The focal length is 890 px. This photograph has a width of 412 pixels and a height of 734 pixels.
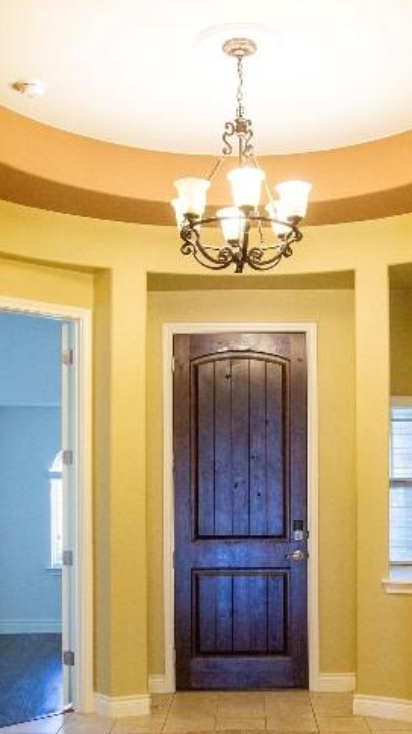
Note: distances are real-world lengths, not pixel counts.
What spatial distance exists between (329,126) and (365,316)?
111 cm

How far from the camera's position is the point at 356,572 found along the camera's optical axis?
5126 mm

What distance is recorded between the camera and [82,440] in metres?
5.14

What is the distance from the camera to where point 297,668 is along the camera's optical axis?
536 cm

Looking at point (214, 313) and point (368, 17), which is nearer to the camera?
point (368, 17)

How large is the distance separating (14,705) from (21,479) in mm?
2932

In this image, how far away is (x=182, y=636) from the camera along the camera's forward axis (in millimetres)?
5380

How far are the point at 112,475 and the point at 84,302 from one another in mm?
1019

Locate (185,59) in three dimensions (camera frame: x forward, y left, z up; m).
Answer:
(3.68, 0.08, 1.22)

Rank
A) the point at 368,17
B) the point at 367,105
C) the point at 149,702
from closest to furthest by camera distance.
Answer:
the point at 368,17 < the point at 367,105 < the point at 149,702

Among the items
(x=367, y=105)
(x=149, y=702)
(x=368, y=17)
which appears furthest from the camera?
(x=149, y=702)

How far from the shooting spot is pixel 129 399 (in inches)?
202

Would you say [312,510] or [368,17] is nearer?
[368,17]

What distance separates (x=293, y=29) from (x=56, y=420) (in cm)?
517

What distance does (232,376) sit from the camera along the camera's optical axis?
18.1ft

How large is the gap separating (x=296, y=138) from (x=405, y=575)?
8.00 ft

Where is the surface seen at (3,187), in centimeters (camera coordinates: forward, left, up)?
(453, 100, 88)

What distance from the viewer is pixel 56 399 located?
7.44 metres

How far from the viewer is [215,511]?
17.9 ft

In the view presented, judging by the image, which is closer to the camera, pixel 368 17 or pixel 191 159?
pixel 368 17

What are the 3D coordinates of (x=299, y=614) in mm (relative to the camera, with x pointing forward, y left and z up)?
(5381, -575, -1529)

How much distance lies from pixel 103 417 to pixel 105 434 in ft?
0.32

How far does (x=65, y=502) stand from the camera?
5174mm
